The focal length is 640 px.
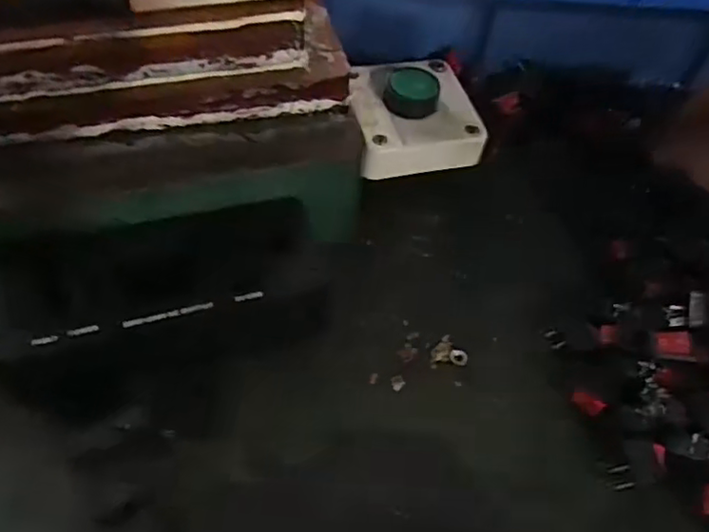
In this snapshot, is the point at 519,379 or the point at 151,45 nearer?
the point at 151,45

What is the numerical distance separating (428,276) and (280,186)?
0.096 metres

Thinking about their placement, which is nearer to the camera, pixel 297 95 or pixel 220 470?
pixel 220 470

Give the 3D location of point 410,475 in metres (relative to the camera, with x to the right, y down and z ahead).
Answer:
(0.025, 0.093, 0.281)

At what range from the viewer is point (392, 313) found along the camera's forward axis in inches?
12.91

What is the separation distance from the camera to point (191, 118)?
0.300m

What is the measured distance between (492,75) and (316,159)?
0.158 metres

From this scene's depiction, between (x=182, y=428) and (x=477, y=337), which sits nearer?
(x=182, y=428)

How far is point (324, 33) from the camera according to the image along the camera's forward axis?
0.322 metres

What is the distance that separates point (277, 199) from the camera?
30.2 cm

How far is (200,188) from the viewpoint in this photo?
29.6cm

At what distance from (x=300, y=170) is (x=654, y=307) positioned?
0.606ft

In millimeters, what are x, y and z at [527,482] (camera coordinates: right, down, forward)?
(75, 94, 275)

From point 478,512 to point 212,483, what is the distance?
11.3 cm

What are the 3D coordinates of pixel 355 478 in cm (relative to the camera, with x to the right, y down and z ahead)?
(0.1, 9.4, 28.1)

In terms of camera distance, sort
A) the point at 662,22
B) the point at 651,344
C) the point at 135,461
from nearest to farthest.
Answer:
the point at 135,461 → the point at 651,344 → the point at 662,22

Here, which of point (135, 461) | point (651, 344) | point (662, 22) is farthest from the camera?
point (662, 22)

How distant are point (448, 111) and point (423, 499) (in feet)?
0.638

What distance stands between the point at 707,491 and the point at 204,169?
0.264 metres

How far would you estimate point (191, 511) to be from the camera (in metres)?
0.260

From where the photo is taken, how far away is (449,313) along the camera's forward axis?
13.03 inches

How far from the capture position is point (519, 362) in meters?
0.312

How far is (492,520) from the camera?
26.7 cm
